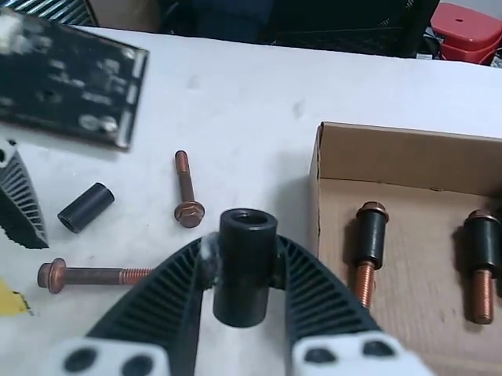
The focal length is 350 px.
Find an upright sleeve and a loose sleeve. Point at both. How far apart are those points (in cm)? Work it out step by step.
Upright sleeve: at (245, 283), depth ≈ 12.0 cm
Loose sleeve: at (87, 205), depth ≈ 24.0 cm
Difference across the image ≈ 11.3 cm
Depth difference = 24.0 - 12.0 = 12.0 cm
Straight-line distance = √(difference across the image² + depth difference²) = √(11.3² + 12.0²) = 16.5 cm
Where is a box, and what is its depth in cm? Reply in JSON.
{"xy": [376, 153], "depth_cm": 24.6}
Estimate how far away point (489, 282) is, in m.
0.207
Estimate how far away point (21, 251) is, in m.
0.234
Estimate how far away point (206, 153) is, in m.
0.304
